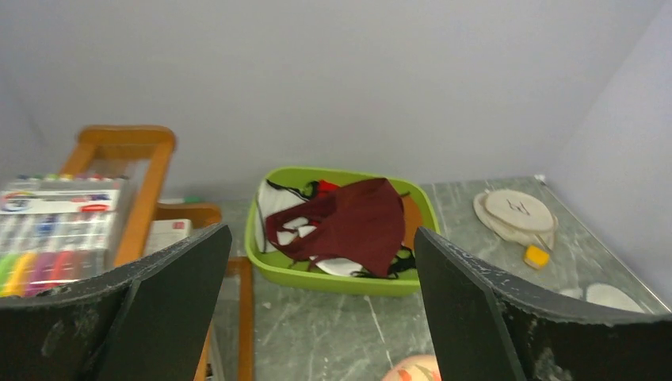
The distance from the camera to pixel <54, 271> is 261 millimetres.
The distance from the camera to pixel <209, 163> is 704 millimetres.
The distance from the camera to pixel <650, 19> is 713 millimetres.
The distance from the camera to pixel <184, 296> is 106 millimetres.
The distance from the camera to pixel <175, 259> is 100 millimetres.
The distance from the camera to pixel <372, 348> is 556 millimetres.
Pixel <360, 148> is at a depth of 772 millimetres.
